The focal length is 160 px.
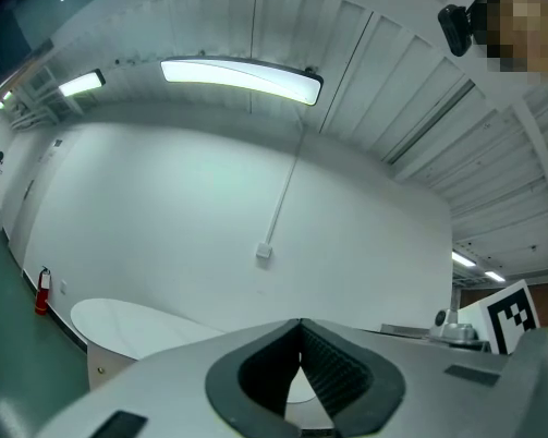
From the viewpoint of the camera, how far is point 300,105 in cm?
132.9

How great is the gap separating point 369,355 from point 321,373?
35mm

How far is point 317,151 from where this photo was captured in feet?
4.739

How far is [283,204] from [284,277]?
1.746ft

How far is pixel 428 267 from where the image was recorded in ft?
3.789

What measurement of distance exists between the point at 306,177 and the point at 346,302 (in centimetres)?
103.5

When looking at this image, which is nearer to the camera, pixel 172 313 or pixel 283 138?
pixel 172 313

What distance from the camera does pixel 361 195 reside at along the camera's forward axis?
1.325m

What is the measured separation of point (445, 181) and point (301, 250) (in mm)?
1820

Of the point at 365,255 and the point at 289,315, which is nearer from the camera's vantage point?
the point at 289,315

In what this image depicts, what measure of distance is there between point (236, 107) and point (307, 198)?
1.197 meters

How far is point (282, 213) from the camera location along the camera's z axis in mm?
1206

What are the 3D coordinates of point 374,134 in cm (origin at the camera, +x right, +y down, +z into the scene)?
(88.4, -80.8, 127.4)

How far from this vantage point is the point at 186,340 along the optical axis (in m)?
0.647

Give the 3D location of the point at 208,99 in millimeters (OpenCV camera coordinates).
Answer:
(-704, -1241, 1527)

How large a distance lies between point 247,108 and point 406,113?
1429mm

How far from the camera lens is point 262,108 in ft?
4.842

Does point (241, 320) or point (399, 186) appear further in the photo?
point (399, 186)

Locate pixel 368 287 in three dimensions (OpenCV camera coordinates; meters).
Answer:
(0.718, 0.516, 1.053)

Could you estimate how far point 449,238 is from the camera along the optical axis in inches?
51.02

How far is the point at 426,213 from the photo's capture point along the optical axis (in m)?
1.368
